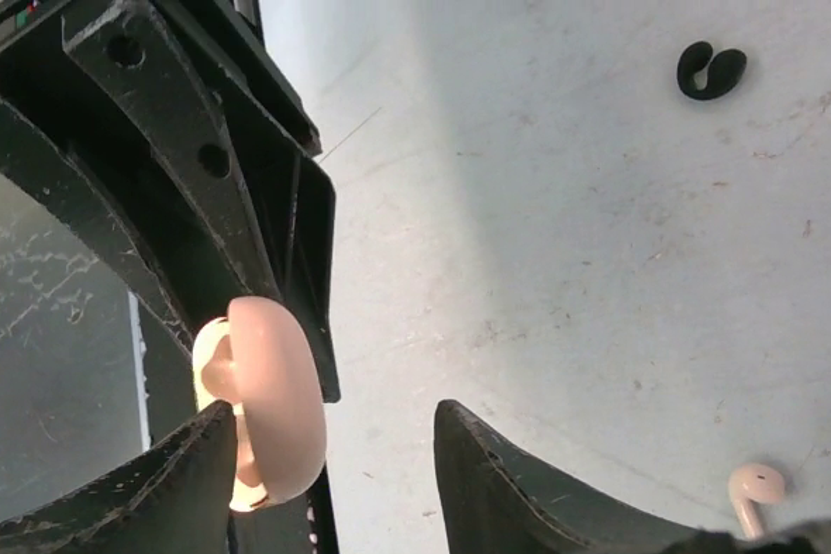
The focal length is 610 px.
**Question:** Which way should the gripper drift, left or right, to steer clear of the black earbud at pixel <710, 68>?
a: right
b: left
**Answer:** b

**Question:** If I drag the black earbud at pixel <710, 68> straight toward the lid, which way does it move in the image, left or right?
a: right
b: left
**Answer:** b

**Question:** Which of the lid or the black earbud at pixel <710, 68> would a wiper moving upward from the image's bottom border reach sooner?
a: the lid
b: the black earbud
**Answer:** a

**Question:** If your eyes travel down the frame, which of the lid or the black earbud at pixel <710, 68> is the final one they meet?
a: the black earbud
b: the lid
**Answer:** b

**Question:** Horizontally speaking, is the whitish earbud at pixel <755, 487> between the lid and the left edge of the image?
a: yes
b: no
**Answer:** b

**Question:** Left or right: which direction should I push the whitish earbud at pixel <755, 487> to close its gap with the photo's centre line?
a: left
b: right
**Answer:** a

